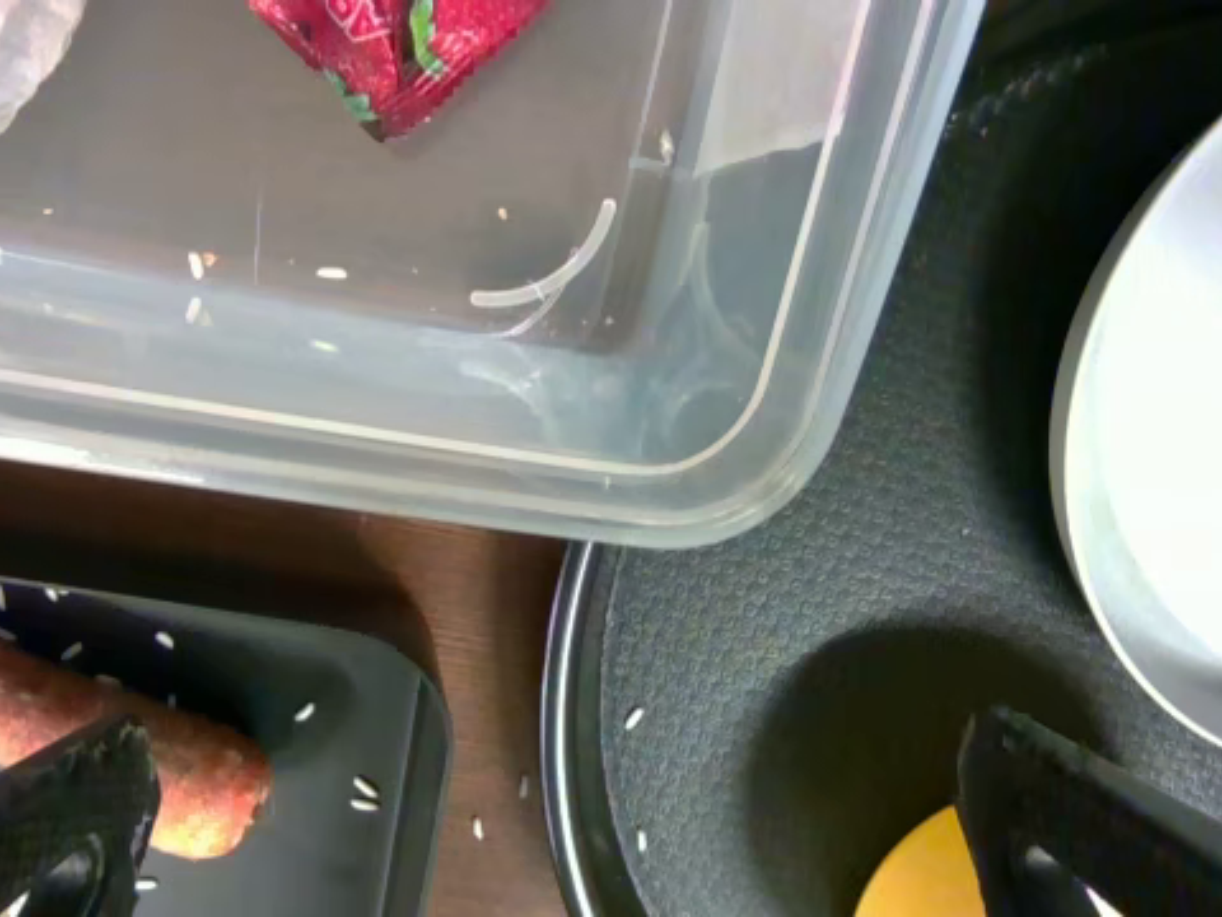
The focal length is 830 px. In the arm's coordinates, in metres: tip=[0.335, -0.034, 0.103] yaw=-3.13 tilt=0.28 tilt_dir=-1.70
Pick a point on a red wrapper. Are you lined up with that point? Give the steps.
Red wrapper: pixel (393, 49)
Going straight down, the gripper lands at: (539, 516)
Gap right in the image ≈ -0.030 m
Gap up in the image ≈ 0.101 m
Image right, in the arm's axes = (cos(yaw), sin(yaw)) = (cos(-3.13), sin(-3.13)) = (-1.000, -0.012)
Image up, in the arm's axes = (-sin(yaw), cos(yaw)) = (0.012, -1.000)
Move = gap right × image right + gap up × image up = -0.030 × (-1.000, -0.012) + 0.101 × (0.012, -1.000) = (0.031, -0.101) m
Goal = tip + move = (0.335, -0.034) + (0.031, -0.101) = (0.366, -0.135) m
Length of the move = √(0.031² + (-0.101)²) = 0.106 m
Lined up (within 0.02 m)? 0.106 ≥ 0.02, so no
